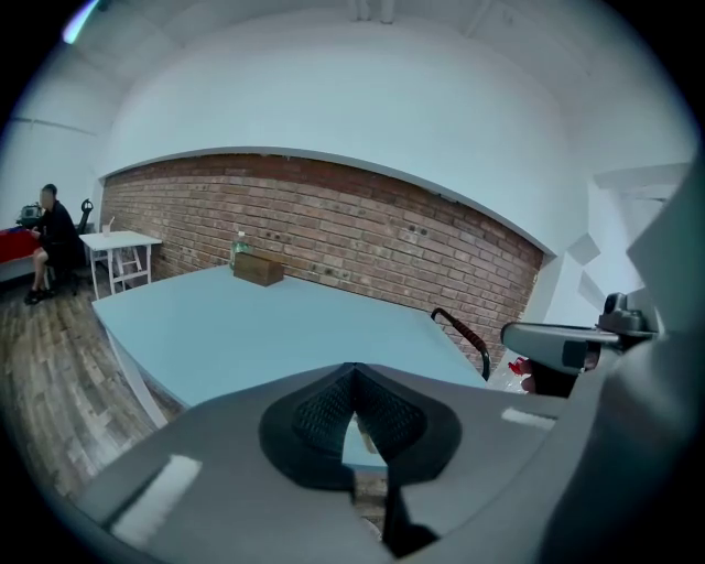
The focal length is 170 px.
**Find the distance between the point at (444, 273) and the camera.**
0.903 metres

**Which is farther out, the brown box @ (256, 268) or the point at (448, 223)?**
the point at (448, 223)

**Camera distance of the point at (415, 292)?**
0.931 metres

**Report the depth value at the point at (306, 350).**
0.391 metres

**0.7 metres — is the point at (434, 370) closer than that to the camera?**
yep

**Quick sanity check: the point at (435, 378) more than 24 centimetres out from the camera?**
yep

